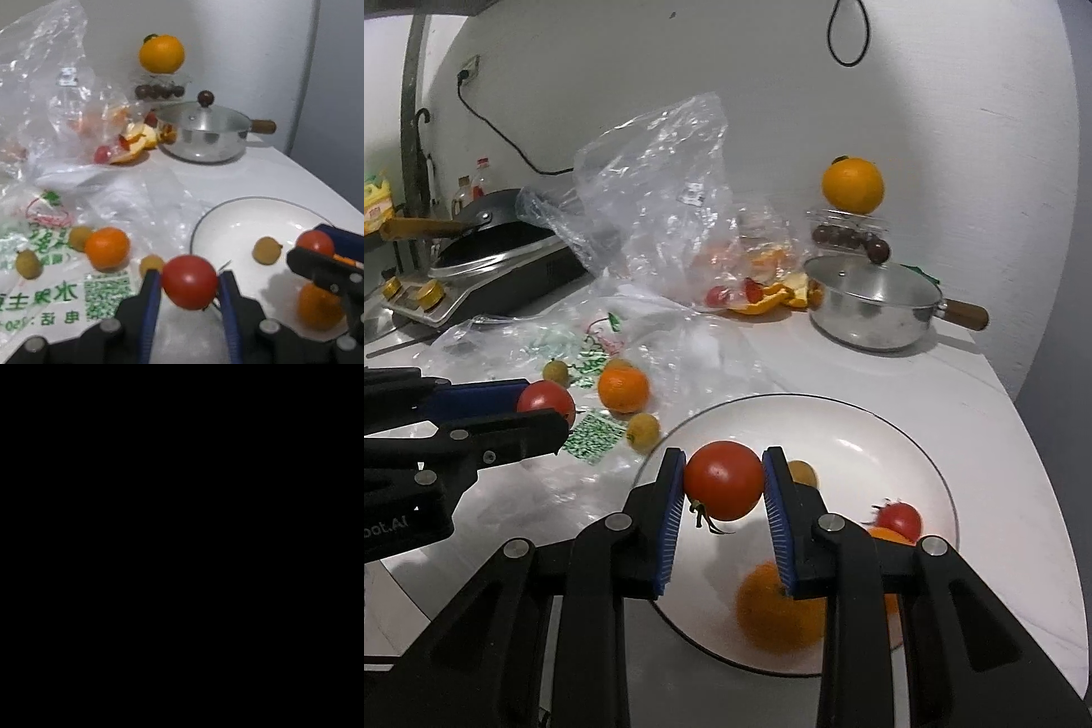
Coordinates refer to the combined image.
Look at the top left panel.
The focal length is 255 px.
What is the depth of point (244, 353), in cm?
6.8
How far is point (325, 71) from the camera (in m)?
0.461
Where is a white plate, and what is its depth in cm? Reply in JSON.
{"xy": [230, 216], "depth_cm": 26.2}
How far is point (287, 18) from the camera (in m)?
0.576
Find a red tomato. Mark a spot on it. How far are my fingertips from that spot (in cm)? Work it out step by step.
Where the fingertips would meet: at (187, 281), depth ≈ 13.1 cm
Red tomato: at (188, 279), depth ≈ 11.0 cm
Forward = object depth - fingertip depth = 11.0 - 13.1 = -2.1 cm
Right of the fingertips ≈ 0.1 cm
Down from the fingertips ≈ -0.6 cm
Total distance = √(forward² + right² + down²) = √((-2.1)² + 0.1² + (-0.6)²) = 2.2 cm
